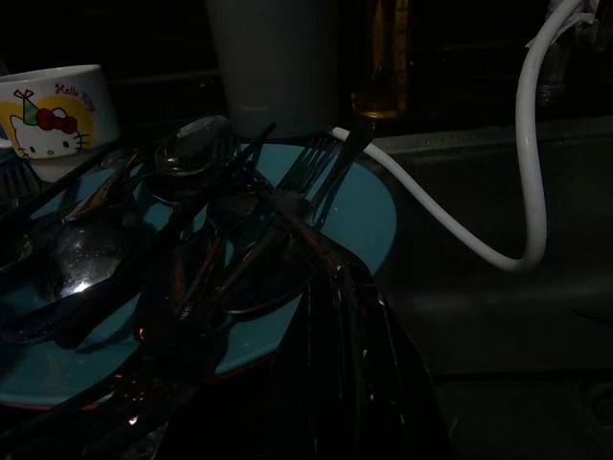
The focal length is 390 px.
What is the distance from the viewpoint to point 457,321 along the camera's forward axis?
0.442m

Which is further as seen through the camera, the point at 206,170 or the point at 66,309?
the point at 206,170

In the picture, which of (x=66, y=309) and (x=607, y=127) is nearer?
(x=66, y=309)

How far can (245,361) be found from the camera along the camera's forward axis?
4.24 inches

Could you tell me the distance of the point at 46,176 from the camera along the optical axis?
0.321 meters

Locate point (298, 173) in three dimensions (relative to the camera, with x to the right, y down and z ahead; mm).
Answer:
(-5, -34, 249)

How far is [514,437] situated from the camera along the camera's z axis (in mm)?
336

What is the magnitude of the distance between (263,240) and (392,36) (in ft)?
0.916

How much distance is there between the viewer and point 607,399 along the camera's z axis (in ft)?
1.199

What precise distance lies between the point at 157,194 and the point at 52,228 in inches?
2.45

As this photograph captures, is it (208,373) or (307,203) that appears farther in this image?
(307,203)

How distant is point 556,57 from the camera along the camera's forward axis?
0.399 m

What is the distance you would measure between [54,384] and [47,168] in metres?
0.254

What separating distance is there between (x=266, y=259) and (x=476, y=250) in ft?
0.758

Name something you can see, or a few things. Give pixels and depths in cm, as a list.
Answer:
- fork (311,167): 25.0 cm
- plate (376,213): 18.9 cm

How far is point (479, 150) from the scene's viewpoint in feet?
1.266

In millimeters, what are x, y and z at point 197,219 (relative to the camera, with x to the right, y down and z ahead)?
(-58, -4, 206)

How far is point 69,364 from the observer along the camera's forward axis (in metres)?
0.133
